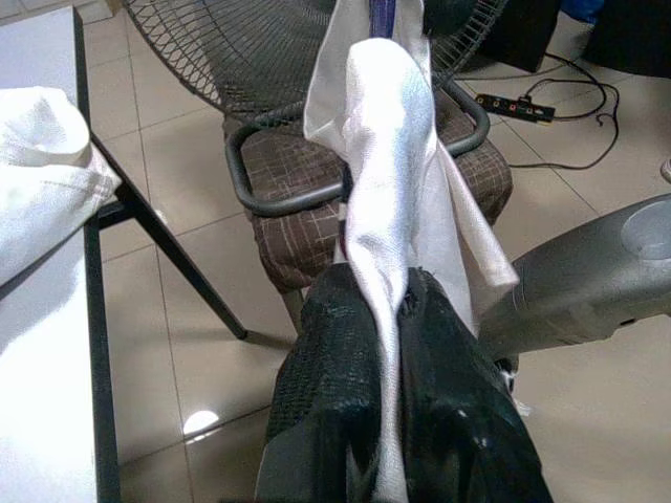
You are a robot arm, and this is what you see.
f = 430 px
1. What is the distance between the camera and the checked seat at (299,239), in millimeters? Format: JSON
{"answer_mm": 632}
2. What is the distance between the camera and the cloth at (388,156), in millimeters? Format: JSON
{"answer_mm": 82}
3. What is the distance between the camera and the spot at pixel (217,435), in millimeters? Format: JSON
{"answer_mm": 865}
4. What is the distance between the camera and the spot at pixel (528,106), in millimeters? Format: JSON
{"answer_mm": 1298}
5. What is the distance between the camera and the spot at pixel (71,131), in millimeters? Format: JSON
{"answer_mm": 307}
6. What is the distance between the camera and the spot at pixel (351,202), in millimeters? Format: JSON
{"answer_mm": 83}
